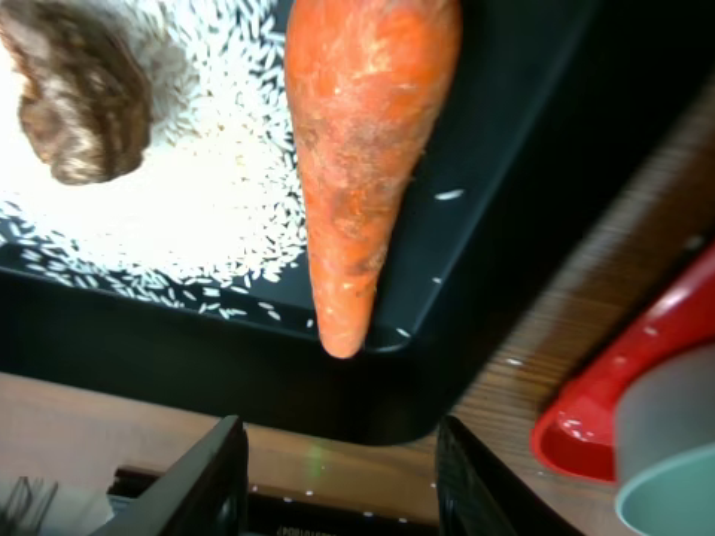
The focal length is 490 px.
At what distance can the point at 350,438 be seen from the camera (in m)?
0.20

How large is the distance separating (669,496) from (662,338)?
9.1 cm

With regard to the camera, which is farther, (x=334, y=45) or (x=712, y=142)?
(x=712, y=142)

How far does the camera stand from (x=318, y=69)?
96 mm

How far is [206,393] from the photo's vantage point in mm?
196

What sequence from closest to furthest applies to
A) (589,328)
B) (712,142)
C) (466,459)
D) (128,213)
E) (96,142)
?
(466,459)
(96,142)
(712,142)
(128,213)
(589,328)

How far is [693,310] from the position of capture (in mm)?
185

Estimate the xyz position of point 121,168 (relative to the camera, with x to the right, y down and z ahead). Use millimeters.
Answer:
(-64, -27, 128)

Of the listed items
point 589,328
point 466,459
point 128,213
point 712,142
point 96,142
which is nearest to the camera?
point 466,459

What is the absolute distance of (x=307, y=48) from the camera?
9.6cm

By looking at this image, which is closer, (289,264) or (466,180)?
(466,180)

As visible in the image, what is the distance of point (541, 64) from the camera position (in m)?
0.13

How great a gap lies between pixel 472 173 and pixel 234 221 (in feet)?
0.27

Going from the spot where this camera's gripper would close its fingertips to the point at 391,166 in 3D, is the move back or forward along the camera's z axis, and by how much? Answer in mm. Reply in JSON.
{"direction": "forward", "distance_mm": 20}

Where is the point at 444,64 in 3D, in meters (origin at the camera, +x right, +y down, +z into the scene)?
(0.017, -0.041, 0.097)

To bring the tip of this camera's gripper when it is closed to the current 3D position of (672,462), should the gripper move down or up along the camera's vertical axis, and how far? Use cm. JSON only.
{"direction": "down", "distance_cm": 3.5}

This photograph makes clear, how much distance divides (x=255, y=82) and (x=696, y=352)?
0.637 feet

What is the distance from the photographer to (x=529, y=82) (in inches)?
5.11

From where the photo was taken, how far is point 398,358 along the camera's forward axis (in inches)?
8.36

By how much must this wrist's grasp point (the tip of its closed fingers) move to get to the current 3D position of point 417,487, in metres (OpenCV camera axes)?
(0.045, 0.117, 0.236)

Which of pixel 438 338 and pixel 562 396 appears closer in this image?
pixel 438 338

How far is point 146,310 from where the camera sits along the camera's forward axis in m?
0.21

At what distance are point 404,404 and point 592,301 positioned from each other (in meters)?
0.08

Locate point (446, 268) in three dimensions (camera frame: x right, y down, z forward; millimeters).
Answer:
(33, 0, 180)

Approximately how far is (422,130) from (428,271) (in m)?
0.08

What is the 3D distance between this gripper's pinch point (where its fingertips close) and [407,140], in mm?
66

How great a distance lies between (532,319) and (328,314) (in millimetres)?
86
